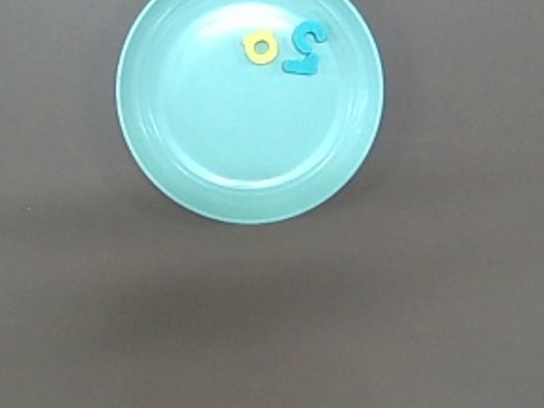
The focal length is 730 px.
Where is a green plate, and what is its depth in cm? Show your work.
Pixel: (206, 141)
Opposite edges: (116, 90), (384, 90)
Span in the image = 384 - 116 = 268 px
True span ≈ 19.9 cm
Distance from the camera = focal length × true span / span in the image = 730 × 19.9 / 268 = 54.2 cm
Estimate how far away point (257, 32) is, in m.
0.547
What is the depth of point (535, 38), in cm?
56.6
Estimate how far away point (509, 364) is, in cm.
61.0
